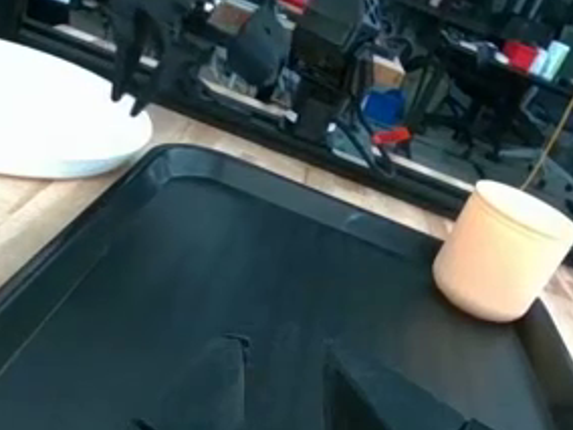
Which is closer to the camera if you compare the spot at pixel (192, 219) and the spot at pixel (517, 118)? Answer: The spot at pixel (192, 219).
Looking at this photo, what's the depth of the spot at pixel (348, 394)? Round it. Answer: 9cm.
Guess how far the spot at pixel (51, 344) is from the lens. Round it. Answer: 31cm.
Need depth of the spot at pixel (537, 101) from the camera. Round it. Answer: 335cm.
